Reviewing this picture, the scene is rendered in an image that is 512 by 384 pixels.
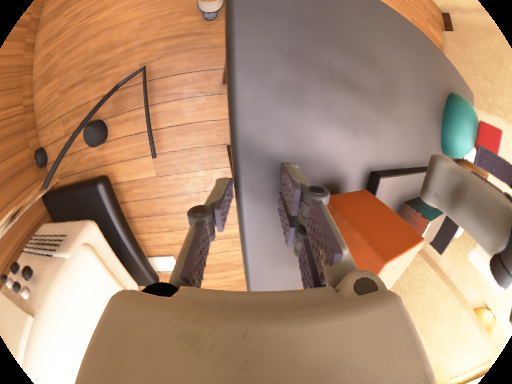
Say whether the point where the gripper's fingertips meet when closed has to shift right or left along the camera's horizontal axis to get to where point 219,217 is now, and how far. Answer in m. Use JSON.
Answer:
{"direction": "left", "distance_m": 0.022}

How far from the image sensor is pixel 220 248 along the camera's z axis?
48.10 inches

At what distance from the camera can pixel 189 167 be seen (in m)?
0.899

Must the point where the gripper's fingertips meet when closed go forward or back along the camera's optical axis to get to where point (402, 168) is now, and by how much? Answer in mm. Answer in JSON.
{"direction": "forward", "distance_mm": 37}

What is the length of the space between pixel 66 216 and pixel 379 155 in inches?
57.54

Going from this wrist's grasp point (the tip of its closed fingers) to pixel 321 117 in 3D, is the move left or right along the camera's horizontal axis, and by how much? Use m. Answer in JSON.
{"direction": "right", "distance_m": 0.051}

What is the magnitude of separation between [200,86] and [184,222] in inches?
31.58

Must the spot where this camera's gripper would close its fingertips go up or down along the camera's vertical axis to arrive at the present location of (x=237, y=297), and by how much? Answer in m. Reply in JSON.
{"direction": "down", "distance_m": 0.023}

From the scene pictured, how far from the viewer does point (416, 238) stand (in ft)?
0.272

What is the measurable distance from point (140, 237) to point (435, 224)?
4.645 feet

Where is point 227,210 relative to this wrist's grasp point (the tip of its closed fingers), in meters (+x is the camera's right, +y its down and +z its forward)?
(-0.020, 0.009, -0.006)

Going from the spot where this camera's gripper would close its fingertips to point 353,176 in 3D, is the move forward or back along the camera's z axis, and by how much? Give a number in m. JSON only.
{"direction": "forward", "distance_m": 0.028}

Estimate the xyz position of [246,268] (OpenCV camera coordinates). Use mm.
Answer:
(-11, 90, 194)

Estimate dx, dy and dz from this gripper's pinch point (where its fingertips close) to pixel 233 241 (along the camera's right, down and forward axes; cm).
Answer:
(-15.9, 34.6, 108.1)

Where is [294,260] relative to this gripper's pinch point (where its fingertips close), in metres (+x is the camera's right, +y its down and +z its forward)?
(0.047, 0.079, 0.071)

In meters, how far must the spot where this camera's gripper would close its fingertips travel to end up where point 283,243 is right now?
0.078

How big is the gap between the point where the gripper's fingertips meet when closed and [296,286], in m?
0.187

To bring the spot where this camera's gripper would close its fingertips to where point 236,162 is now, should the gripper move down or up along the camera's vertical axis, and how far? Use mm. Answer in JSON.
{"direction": "up", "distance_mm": 27}

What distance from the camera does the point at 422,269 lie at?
151.0 cm

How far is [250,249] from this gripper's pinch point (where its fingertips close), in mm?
72
